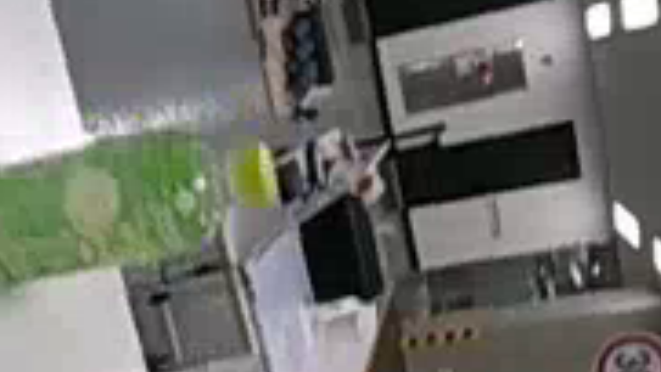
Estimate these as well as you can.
Question: Find the depth of point column 253, row 41. Measure in m.
Answer: From the lens, point column 253, row 41 is about 4.74 m away.

Question: Which is at less depth: point column 363, row 235 or point column 275, row 246?
Answer: Point column 363, row 235 and point column 275, row 246 differ in depth, and the closer of them is point column 275, row 246.

Question: Point column 454, row 238 — depth in m?
Answer: Along the camera's viewing axis, point column 454, row 238 is 9.05 m out.

Question: What is the depth value of point column 396, row 9 in m?
Answer: In this image, the depth of point column 396, row 9 is roughly 8.69 m.

Question: If I'm looking through this camera, how far away is point column 293, row 56 in m?
Answer: Looking through the camera, point column 293, row 56 is about 5.25 m away.

Question: How far away from the viewer does point column 184, row 49 sit in m?
Answer: The z-distance from the camera to point column 184, row 49 is 3.55 m.

